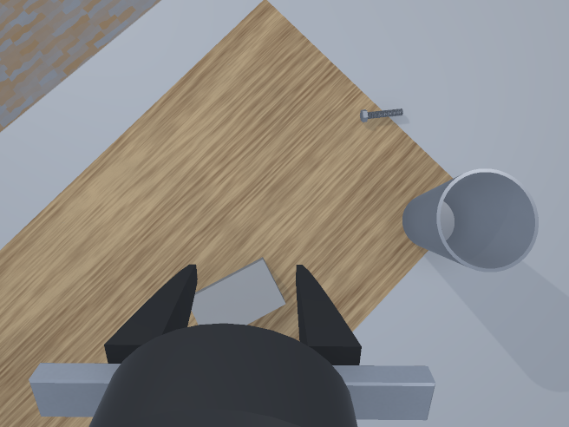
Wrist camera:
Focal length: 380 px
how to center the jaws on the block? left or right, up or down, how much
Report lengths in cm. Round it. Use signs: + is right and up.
(-2, -16)

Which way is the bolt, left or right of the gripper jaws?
right

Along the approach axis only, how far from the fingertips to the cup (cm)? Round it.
23

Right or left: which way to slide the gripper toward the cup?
right

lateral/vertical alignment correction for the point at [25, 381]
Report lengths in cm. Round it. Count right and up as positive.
(-25, -26)

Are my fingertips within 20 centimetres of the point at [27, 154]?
No

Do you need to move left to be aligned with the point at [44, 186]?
Yes

